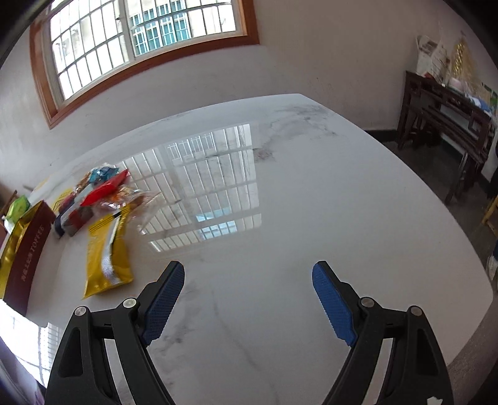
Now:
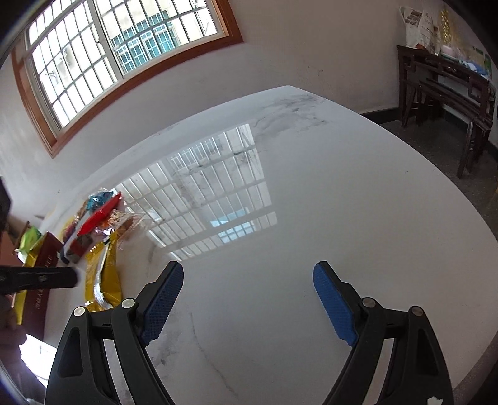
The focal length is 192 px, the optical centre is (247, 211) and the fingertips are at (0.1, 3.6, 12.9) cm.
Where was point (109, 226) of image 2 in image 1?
[119, 199]
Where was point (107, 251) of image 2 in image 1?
[117, 224]
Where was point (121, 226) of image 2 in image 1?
[133, 201]
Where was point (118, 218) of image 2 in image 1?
[129, 193]
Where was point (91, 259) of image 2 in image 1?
[95, 231]
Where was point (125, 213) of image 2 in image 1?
[135, 189]
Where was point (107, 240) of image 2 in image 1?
[118, 213]
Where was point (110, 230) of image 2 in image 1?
[120, 204]
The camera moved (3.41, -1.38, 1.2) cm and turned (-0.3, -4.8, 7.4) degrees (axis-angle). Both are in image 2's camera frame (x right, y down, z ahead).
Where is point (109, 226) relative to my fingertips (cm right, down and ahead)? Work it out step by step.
In image 1: (119, 199)
Lens distortion: too large to triangulate
Depth by eye: about 20.5 cm
Right of the camera: about -18.2 cm
Down from the camera: about 1.9 cm
Offset = (right, down, depth) - fingertips = (-18.2, 1.9, 20.5) - (0.1, 3.6, 12.9) = (-18.3, -1.7, 7.6) cm
Between the fingers? no
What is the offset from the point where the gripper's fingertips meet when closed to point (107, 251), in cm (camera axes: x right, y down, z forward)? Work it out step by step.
In image 1: (117, 224)
Lens distortion: too large to triangulate
Depth by eye: about 16.5 cm
Right of the camera: about -15.3 cm
Down from the camera: about 4.3 cm
Offset = (right, down, depth) - fingertips = (-15.3, 4.3, 16.5) - (0.1, 3.6, 12.9) = (-15.4, 0.7, 3.6) cm
Between the fingers? no
